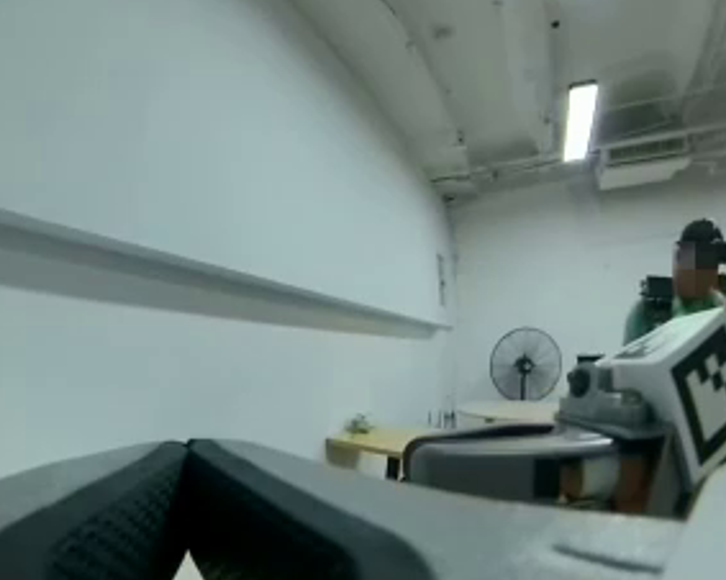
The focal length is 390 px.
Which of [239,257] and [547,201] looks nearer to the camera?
[239,257]

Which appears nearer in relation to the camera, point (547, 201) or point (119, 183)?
point (119, 183)

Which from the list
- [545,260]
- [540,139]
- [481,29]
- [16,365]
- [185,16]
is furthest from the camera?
[545,260]

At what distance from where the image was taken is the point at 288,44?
1.844 m

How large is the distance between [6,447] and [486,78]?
3.983 m

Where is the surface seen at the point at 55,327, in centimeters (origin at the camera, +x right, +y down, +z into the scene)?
(-77.8, 11.6, 78.7)

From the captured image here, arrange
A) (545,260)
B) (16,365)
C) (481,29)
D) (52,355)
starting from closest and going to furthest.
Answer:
1. (16,365)
2. (52,355)
3. (481,29)
4. (545,260)

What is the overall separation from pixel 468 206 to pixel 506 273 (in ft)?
3.167

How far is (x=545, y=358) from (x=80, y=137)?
15.666 ft

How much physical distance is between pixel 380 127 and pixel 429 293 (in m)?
1.652

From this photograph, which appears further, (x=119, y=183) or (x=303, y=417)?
(x=303, y=417)

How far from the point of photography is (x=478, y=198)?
17.138 ft

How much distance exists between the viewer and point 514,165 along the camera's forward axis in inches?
178.75

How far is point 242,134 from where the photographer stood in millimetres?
1380

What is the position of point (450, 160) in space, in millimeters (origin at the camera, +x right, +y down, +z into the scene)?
(979, -1349, 4285)

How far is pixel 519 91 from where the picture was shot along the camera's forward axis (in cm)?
351.6

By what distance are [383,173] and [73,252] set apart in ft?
8.115

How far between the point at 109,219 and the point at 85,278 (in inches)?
8.45

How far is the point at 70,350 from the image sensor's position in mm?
827

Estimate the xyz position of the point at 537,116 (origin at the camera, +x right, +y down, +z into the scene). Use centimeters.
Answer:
(185.3, -165.9, 393.7)

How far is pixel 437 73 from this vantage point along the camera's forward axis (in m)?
3.184

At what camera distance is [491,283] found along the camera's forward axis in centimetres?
501.1

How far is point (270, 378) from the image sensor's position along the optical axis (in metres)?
1.703
